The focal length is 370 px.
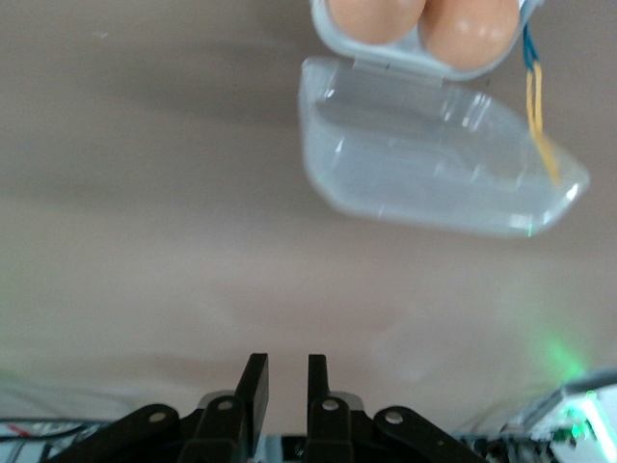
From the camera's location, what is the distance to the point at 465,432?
737mm

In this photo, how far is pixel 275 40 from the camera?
0.205m

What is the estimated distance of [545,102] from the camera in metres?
0.238

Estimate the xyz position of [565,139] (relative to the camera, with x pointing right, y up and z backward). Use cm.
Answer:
(17.7, 6.7, -25.8)

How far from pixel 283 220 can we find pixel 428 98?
0.140 m

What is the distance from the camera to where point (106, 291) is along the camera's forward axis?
358mm

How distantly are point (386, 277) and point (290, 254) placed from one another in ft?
0.324

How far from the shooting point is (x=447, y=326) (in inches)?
17.16

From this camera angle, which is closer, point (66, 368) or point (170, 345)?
point (170, 345)

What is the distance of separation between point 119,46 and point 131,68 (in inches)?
0.49

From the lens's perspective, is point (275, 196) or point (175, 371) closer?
point (275, 196)

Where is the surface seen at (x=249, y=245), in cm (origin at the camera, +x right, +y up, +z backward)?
(-5.3, -0.8, -32.1)

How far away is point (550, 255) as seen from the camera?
350 mm

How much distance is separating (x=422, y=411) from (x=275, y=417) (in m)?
0.252

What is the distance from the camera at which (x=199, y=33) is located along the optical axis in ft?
0.658

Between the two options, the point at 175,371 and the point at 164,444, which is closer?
the point at 164,444

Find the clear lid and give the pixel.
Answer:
[424, 164]

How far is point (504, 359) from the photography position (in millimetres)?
507
